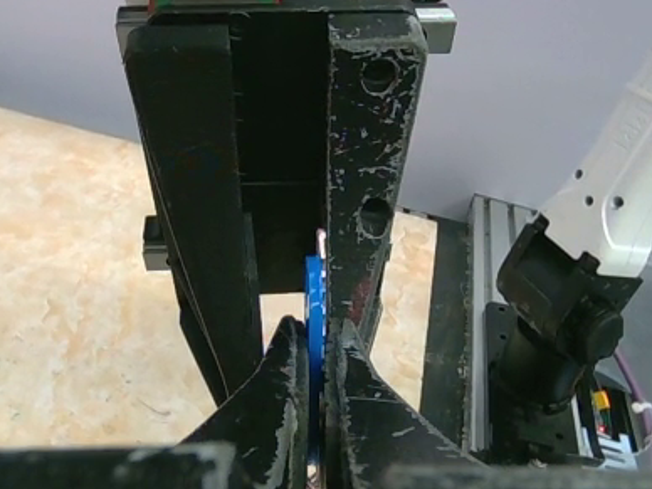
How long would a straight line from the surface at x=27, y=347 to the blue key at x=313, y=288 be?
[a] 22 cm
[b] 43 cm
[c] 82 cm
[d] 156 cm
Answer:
[b]
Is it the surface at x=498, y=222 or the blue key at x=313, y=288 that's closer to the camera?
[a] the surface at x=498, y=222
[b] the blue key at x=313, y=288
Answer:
[b]
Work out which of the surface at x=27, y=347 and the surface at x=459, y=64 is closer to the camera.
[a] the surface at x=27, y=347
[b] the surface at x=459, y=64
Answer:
[a]
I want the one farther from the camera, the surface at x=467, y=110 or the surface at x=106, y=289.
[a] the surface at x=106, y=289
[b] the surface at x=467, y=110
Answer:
[b]
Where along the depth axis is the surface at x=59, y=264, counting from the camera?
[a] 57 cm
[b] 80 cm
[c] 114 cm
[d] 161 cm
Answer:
[a]
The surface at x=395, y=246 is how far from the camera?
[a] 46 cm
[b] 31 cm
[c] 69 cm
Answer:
[c]
